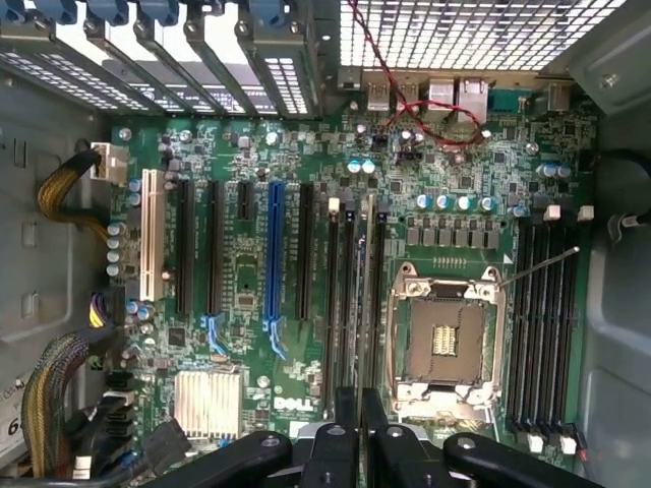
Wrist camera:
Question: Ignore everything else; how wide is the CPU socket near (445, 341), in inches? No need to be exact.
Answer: About 3 inches.

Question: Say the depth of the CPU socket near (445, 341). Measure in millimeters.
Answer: About 269 millimeters.

